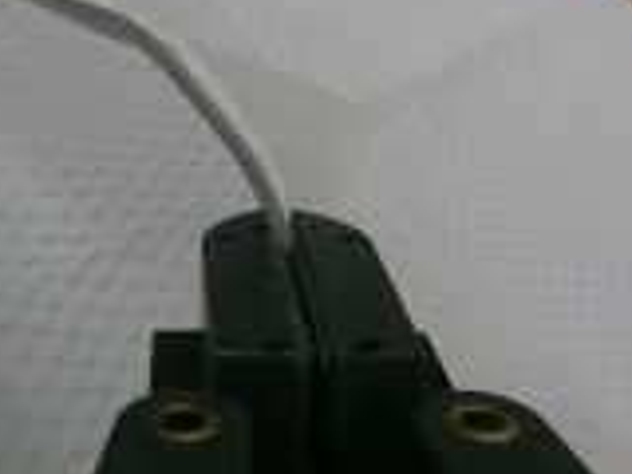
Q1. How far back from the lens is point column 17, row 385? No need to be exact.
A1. 15 centimeters

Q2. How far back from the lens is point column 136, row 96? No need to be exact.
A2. 21 centimeters

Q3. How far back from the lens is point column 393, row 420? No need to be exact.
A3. 8 centimeters

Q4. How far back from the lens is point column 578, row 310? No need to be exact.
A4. 25 centimeters

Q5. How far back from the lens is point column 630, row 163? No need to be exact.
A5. 32 centimeters

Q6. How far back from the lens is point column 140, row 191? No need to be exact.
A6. 19 centimeters

